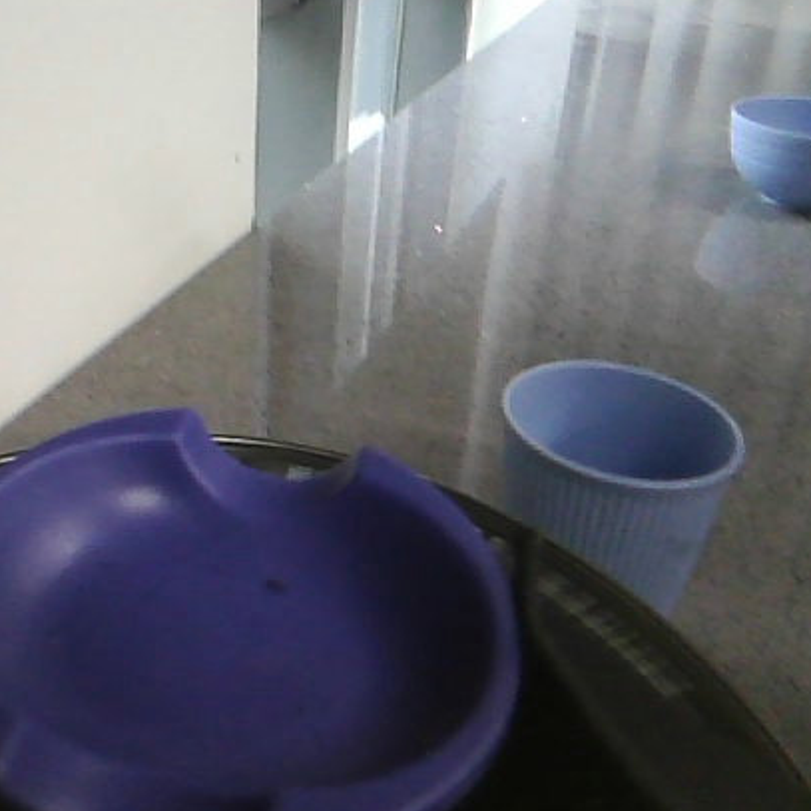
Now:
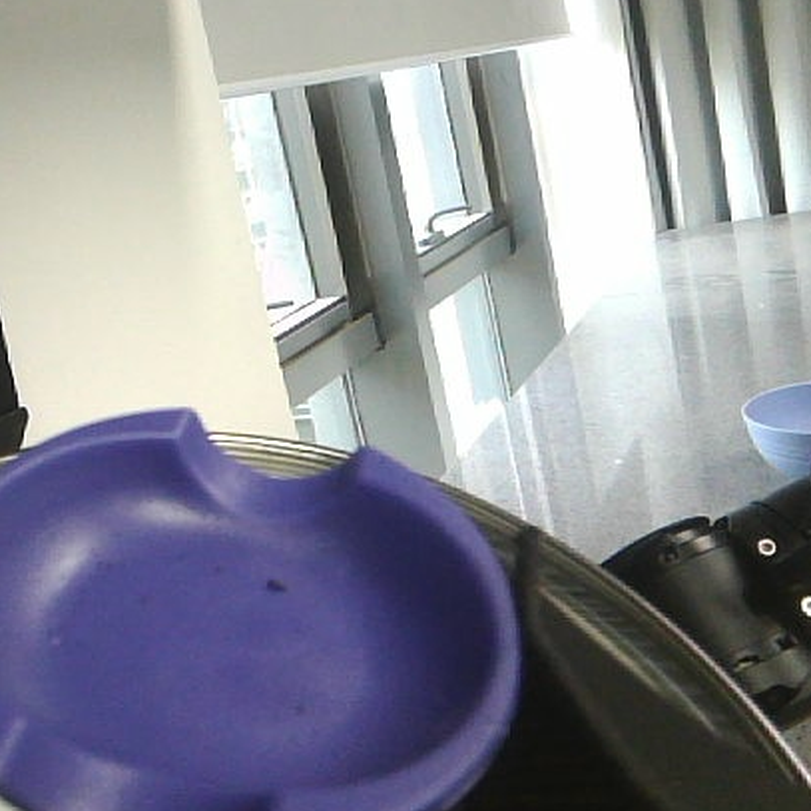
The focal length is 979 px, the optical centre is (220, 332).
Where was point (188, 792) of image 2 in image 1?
moved
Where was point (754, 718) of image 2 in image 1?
on the gripper
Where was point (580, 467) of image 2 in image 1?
[526, 148]
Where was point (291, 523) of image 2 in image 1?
moved
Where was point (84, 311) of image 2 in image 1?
out of view
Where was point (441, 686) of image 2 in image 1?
on the gripper
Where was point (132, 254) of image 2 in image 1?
out of view
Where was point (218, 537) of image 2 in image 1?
moved
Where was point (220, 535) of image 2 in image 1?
moved
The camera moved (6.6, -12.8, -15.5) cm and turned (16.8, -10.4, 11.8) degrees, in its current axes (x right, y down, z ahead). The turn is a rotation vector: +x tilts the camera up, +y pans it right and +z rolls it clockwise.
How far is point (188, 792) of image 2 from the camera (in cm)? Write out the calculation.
Match in image 1: it moved, so can't triangulate
Estimated depth ≈ 8.8 cm
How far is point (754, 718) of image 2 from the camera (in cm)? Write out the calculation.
Match in image 1: it moves with the camera, so can't triangulate
Estimated depth ≈ 7.9 cm
